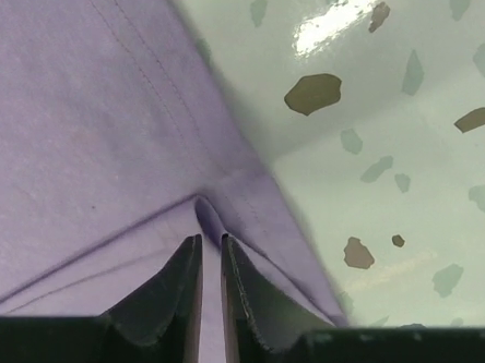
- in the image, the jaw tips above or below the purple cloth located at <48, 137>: below
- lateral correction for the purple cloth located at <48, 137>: left
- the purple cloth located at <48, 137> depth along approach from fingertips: 4 centimeters
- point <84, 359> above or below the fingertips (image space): below
